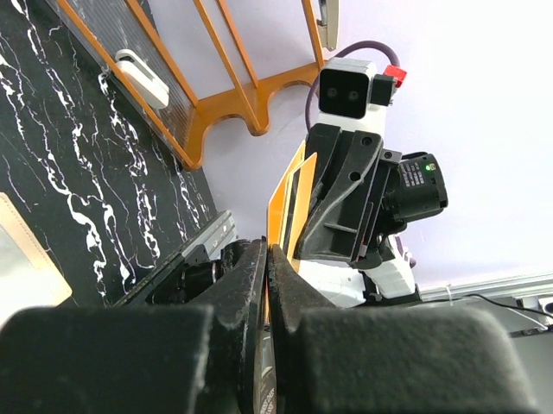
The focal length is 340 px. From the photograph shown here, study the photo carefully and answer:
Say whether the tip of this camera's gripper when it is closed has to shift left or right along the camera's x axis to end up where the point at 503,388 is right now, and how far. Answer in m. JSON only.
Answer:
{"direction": "right", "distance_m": 0.022}

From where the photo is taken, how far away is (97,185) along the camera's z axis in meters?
0.40

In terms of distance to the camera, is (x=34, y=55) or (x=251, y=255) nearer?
(x=251, y=255)

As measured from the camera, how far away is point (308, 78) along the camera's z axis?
634 mm

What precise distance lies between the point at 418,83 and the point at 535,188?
31.5cm

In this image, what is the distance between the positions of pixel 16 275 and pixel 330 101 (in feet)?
0.96

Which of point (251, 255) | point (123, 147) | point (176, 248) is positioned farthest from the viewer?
point (176, 248)

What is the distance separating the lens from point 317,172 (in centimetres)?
24.9

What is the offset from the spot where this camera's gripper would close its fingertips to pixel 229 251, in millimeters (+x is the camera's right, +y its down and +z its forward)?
(-57, 42, 343)

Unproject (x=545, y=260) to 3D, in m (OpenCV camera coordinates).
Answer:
(0.572, 0.105, 0.695)

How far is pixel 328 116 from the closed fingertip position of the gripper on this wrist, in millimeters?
187

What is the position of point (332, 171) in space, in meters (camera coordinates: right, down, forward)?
(0.047, -0.029, 0.259)

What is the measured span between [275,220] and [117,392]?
0.13 metres

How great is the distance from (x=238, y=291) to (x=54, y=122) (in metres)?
0.37

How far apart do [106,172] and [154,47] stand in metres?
0.30

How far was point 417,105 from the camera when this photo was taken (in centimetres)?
64.4

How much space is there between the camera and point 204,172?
2.466 feet

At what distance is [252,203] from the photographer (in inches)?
31.40

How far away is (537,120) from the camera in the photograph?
2.025 ft

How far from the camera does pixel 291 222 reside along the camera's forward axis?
0.18 metres

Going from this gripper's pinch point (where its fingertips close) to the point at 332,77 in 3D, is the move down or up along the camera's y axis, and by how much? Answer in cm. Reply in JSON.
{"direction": "up", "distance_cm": 12.6}

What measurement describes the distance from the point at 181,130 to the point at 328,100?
0.42 meters

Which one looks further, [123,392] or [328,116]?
[328,116]

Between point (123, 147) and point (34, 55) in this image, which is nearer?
point (34, 55)

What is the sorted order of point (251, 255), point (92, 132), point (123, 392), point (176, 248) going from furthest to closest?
point (176, 248) → point (92, 132) → point (251, 255) → point (123, 392)

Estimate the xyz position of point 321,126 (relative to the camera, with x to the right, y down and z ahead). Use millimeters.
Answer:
(41, -66, 269)

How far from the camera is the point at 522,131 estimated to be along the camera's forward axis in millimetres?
628
